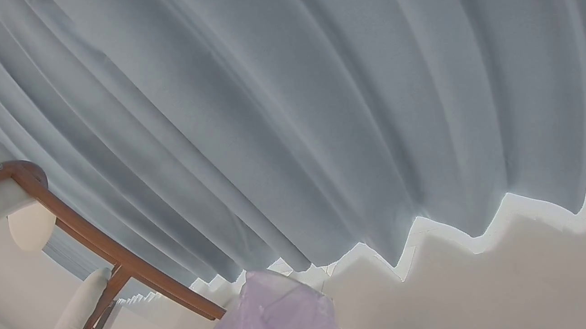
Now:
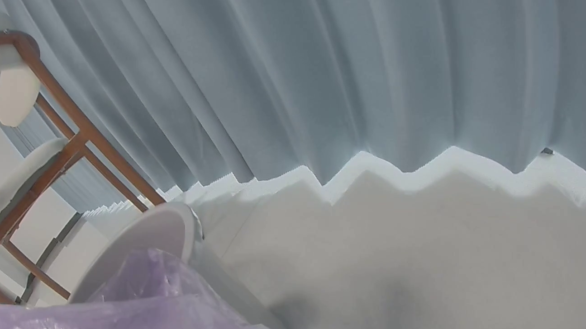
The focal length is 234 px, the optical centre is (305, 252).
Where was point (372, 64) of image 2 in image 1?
[431, 139]
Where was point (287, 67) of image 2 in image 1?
[347, 162]
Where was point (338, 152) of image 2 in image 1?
[401, 227]
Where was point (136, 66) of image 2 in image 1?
[157, 173]
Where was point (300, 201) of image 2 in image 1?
[372, 284]
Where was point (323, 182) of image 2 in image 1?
[392, 261]
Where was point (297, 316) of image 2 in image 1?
out of view
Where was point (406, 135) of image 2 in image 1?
[471, 201]
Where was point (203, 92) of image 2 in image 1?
[246, 195]
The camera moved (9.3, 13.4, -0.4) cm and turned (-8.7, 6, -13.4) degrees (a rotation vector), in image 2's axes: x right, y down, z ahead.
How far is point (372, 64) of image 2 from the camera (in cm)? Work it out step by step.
Same point in image 1: (431, 139)
Lens distortion: too large to triangulate
Estimated depth ~ 31.2 cm
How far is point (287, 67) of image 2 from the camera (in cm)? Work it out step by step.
Same point in image 1: (347, 162)
Lens distortion: too large to triangulate
Estimated depth ~ 32.0 cm
